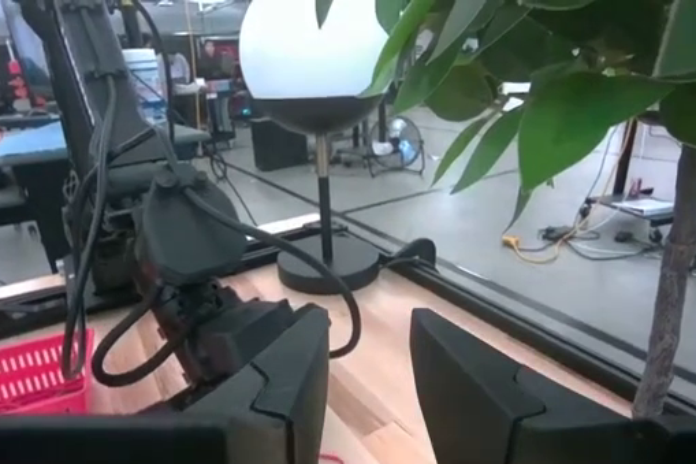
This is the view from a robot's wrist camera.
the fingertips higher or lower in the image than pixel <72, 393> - higher
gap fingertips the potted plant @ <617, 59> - 8.7 cm
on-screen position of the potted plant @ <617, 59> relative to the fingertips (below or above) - above
